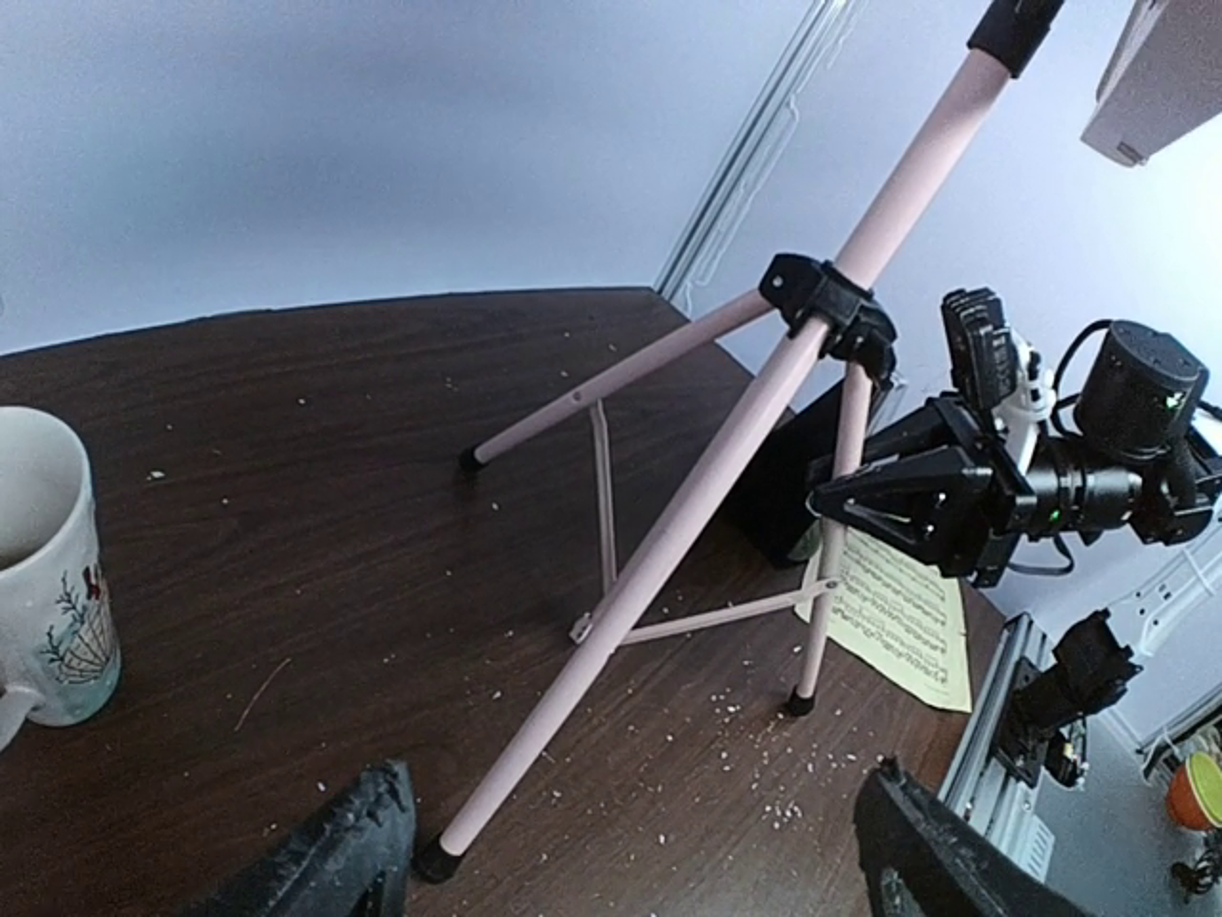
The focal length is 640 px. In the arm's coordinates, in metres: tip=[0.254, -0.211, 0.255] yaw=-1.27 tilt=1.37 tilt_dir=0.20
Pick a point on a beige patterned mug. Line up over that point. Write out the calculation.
Beige patterned mug: at (73, 593)
Where the gripper would land: below the picture
Offset right in the picture ≈ -0.182 m
Offset up in the picture ≈ 0.075 m
Picture right, in the arm's axes = (cos(yaw), sin(yaw)) = (cos(-1.27), sin(-1.27)) = (0.296, -0.955)
Picture up, in the arm's axes = (-sin(yaw), cos(yaw)) = (0.955, 0.296)
Move = offset right * picture right + offset up * picture up = -0.182 * (0.296, -0.955) + 0.075 * (0.955, 0.296) = (0.018, 0.196) m
New position = tip + move = (0.254, -0.211) + (0.018, 0.196) = (0.272, -0.015) m
Distance to move = sqrt(0.018^2 + 0.196^2) = 0.197 m
Lined up to begin with (within 0.02 m)? 0.197 >= 0.02, so no
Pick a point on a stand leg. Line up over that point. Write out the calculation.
Stand leg: at (795, 354)
Where the gripper would land: below the picture
Offset right in the picture ≈ 0.057 m
Offset up in the picture ≈ 0.172 m
Picture right, in the arm's axes = (cos(yaw), sin(yaw)) = (cos(-1.27), sin(-1.27)) = (0.296, -0.955)
Picture up, in the arm's axes = (-sin(yaw), cos(yaw)) = (0.955, 0.296)
Move = offset right * picture right + offset up * picture up = 0.057 * (0.296, -0.955) + 0.172 * (0.955, 0.296) = (0.181, -0.004) m
New position = tip + move = (0.254, -0.211) + (0.181, -0.004) = (0.435, -0.215) m
Distance to move = sqrt(0.181^2 + (-0.004)^2) = 0.181 m
Lined up to begin with (within 0.02 m)? 0.181 >= 0.02, so no
